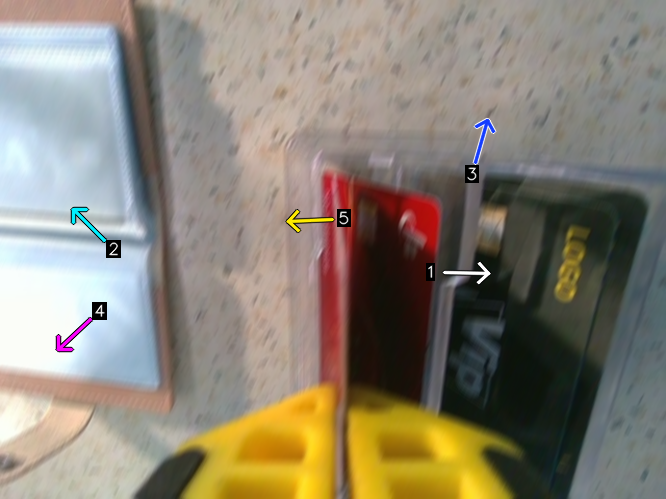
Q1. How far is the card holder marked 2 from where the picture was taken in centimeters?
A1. 14.3 cm

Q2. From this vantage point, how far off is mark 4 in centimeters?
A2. 16.7 cm

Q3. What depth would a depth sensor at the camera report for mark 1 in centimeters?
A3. 9.9 cm

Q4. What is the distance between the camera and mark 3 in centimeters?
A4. 12.7 cm

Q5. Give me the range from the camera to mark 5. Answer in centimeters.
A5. 14.3 cm

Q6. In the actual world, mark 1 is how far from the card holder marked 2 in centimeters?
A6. 13.9 cm

